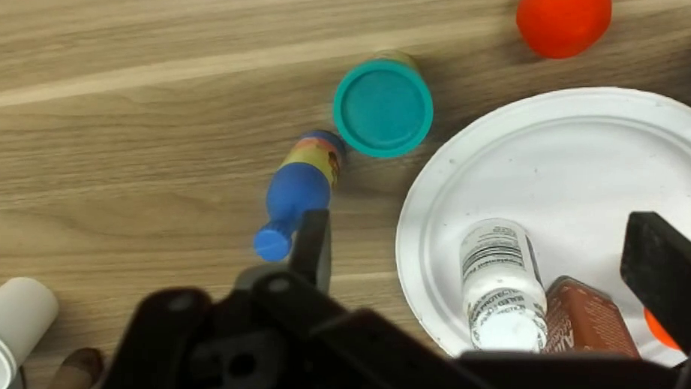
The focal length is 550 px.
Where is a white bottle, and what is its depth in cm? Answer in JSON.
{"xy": [501, 274], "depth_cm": 29.9}
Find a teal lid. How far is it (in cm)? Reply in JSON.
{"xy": [383, 110], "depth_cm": 28.0}
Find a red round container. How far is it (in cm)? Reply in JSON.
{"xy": [563, 13], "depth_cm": 25.7}
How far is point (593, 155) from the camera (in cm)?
32.8
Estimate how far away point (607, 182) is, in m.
0.334
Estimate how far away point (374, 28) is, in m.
0.315
